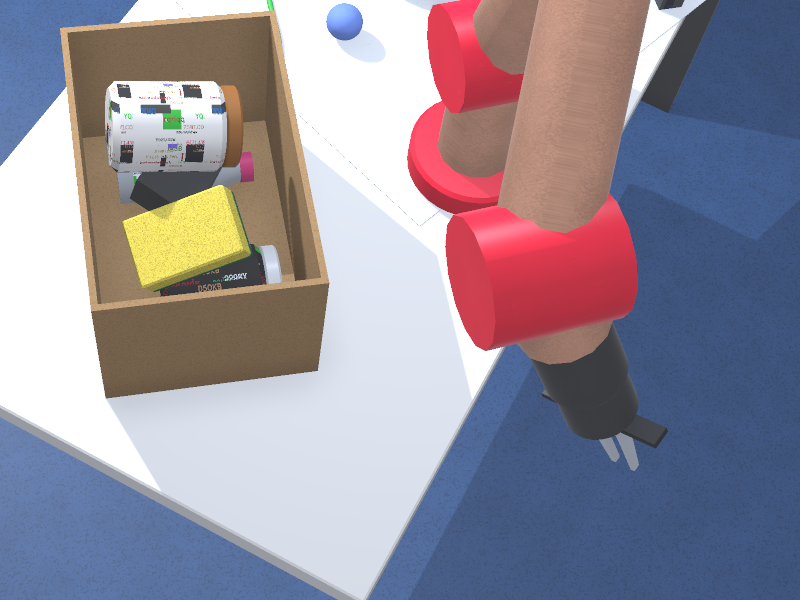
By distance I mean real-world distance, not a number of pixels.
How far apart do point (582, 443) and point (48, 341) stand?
0.940 m

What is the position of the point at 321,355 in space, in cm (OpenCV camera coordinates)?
(-7.5, 5.3, 137.4)

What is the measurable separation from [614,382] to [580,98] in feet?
0.806

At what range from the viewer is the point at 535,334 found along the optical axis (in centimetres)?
104.2

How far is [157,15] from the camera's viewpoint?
1.552 meters

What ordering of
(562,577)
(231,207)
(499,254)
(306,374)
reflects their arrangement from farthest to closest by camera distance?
(562,577)
(306,374)
(231,207)
(499,254)

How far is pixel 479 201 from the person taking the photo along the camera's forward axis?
1440mm

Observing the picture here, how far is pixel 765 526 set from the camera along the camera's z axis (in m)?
2.026

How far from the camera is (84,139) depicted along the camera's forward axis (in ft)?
4.793

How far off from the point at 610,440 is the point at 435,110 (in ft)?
1.394

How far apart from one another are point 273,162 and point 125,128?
240 millimetres

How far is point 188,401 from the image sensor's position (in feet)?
4.382

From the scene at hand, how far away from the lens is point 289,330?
1.280 metres

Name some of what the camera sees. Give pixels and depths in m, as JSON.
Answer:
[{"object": "jar", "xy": [172, 126], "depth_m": 1.267}]

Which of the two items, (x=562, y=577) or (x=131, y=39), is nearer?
(x=131, y=39)

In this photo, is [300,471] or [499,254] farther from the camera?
[300,471]

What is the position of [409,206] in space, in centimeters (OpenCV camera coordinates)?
(1.0, -9.6, 146.6)

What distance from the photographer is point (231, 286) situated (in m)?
1.311
